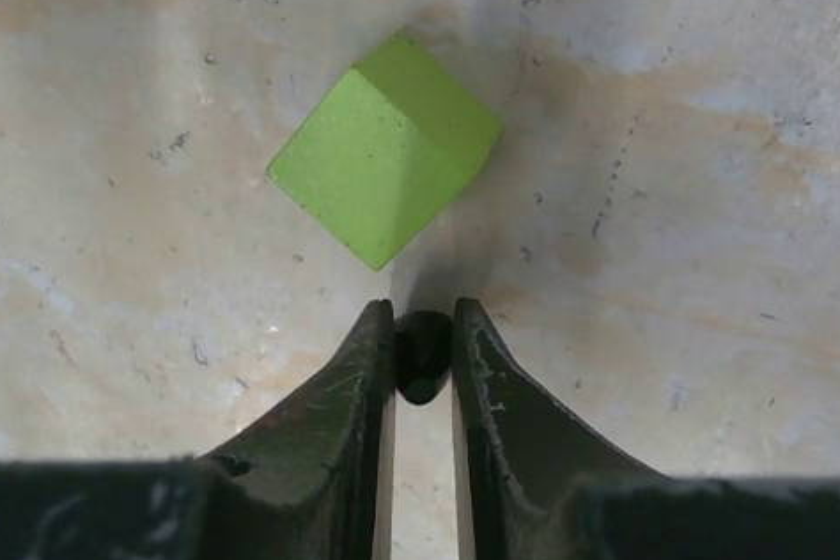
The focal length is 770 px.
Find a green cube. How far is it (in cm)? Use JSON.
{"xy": [383, 156], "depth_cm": 11.7}
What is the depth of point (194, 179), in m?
0.16
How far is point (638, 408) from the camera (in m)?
0.15
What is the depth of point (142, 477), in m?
0.03
